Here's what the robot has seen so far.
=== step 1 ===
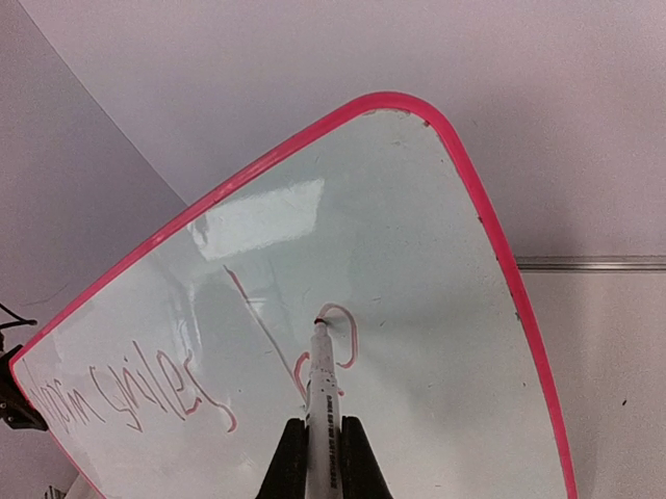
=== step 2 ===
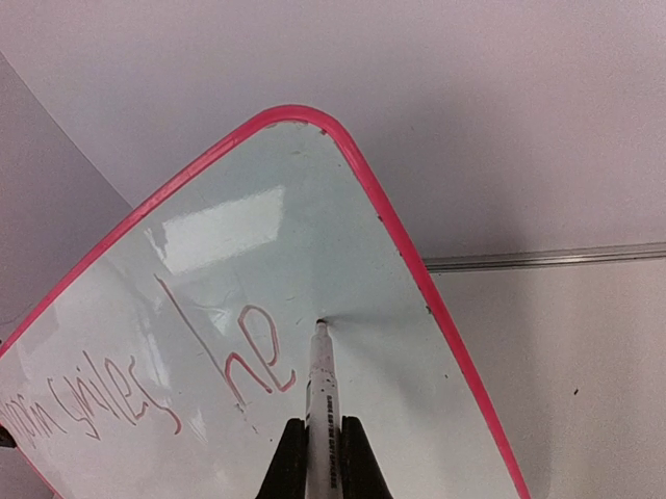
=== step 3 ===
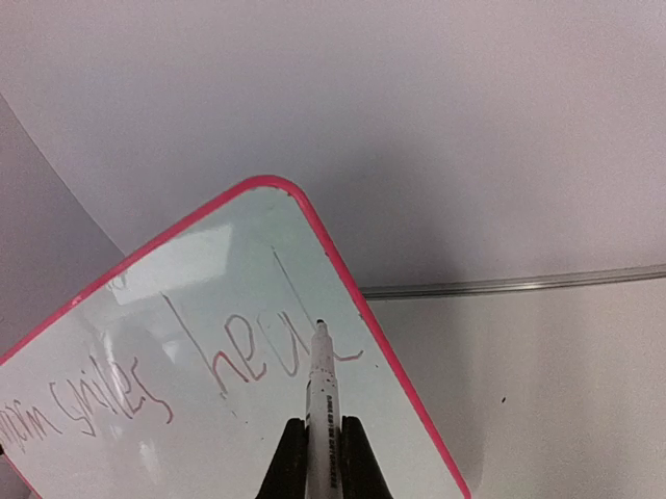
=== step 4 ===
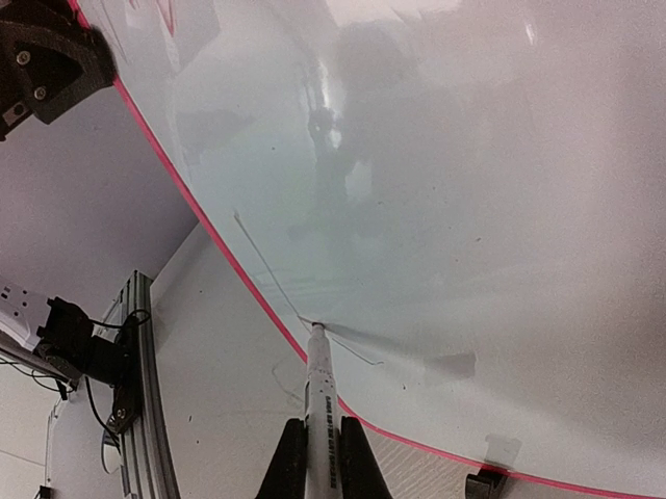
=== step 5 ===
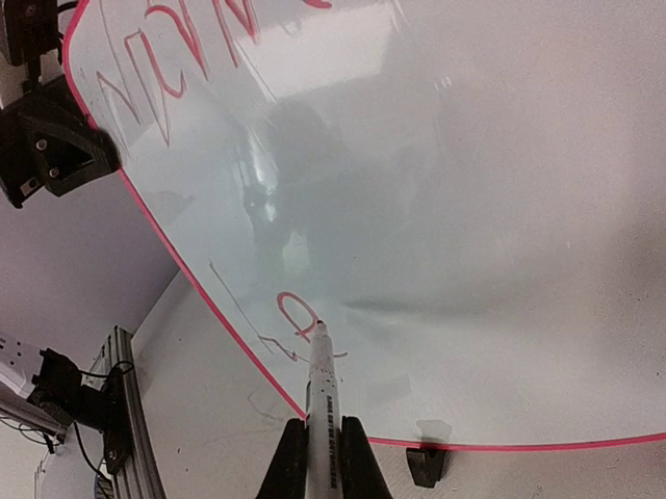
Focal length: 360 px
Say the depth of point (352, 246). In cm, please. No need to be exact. 13 cm
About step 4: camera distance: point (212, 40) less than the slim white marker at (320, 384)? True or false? True
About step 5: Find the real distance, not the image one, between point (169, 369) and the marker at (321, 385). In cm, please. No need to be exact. 43 cm
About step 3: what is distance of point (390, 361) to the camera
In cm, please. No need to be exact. 20 cm
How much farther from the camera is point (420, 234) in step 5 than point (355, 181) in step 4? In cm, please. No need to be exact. 3 cm
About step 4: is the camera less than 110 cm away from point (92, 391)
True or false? True
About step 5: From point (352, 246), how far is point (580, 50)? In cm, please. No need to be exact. 10 cm
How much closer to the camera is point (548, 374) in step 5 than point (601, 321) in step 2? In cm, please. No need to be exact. 13 cm
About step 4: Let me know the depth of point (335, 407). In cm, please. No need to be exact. 10 cm
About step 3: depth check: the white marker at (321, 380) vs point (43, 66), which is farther Point (43, 66)
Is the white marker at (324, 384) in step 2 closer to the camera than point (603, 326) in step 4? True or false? False
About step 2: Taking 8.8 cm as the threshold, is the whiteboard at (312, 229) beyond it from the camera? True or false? True
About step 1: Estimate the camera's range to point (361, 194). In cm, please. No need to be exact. 12 cm
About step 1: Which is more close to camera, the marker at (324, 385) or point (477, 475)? The marker at (324, 385)
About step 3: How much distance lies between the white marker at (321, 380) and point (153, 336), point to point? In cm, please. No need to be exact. 14 cm
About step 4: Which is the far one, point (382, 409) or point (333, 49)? Point (382, 409)
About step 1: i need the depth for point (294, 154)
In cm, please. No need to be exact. 12 cm
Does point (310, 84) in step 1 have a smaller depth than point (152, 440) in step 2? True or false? False
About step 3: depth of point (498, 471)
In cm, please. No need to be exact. 25 cm
